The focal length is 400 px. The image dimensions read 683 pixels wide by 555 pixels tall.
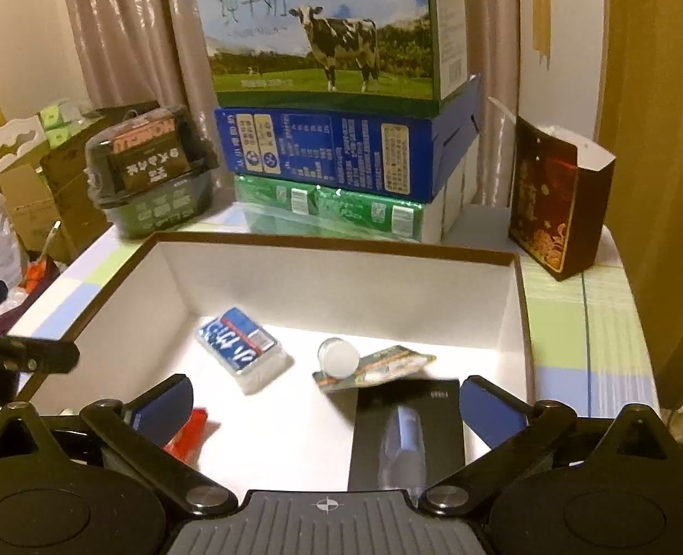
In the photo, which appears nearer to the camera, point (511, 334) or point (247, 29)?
point (511, 334)

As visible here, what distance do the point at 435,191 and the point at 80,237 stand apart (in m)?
1.042

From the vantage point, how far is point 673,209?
0.415m

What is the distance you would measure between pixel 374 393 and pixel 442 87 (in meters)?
0.256

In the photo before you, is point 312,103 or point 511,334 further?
point 312,103

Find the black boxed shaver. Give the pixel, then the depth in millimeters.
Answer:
[407,441], 257 millimeters

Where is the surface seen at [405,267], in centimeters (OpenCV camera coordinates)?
(5.0, -0.7, 31.6)

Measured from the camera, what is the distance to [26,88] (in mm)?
1043

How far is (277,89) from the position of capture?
1.222 feet

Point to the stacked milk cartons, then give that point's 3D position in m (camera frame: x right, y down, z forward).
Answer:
(328, 82), at (-0.011, -0.178, 0.343)

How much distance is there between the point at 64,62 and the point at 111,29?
36.6cm

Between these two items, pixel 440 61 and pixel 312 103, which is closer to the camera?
pixel 440 61

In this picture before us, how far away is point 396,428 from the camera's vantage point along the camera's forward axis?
265mm

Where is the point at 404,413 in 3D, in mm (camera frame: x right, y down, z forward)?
(45, 95, 273)

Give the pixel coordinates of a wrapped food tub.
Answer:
[153,175]

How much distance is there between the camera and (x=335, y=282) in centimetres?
34.4

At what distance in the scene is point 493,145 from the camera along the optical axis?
1228 mm

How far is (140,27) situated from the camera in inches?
36.43

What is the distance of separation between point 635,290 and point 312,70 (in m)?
0.571

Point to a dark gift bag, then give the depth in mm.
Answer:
(555, 208), 364 mm

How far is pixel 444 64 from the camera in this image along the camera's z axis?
0.997 ft
